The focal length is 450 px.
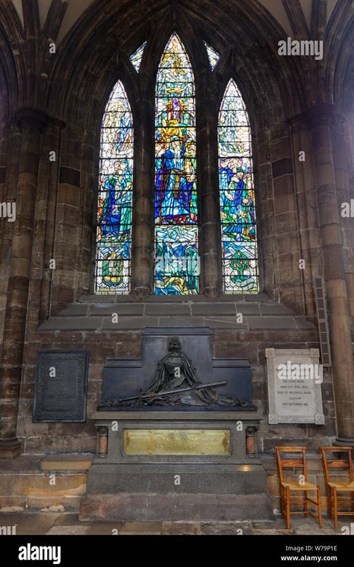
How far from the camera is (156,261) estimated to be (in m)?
9.06

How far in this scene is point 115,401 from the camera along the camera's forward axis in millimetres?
6867

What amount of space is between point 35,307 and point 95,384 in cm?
178

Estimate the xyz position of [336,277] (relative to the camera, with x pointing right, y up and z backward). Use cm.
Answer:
(276, 10, -777)

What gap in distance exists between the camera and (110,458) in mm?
6324

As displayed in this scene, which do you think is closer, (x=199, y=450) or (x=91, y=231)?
(x=199, y=450)

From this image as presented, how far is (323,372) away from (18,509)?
522cm

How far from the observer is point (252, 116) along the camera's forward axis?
982 centimetres

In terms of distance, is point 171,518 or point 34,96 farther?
point 34,96

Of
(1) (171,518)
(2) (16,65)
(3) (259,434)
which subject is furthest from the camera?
(2) (16,65)

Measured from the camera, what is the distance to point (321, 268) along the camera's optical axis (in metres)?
8.11

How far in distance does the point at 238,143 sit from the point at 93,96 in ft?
10.9

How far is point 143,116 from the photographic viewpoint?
9684 millimetres

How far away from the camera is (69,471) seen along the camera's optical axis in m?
6.88

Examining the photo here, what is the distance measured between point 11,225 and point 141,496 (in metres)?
5.29

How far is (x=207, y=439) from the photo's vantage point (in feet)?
21.2

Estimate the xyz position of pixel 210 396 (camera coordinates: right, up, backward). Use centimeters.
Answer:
(52, -173, -691)

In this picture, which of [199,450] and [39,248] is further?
[39,248]

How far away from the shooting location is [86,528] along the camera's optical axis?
569 centimetres

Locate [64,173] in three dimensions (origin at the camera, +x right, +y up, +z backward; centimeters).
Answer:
(-226, 220, -904)

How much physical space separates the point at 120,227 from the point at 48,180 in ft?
5.47

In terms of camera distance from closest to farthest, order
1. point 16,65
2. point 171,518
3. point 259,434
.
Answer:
1. point 171,518
2. point 259,434
3. point 16,65

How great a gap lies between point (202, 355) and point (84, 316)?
2.31 meters
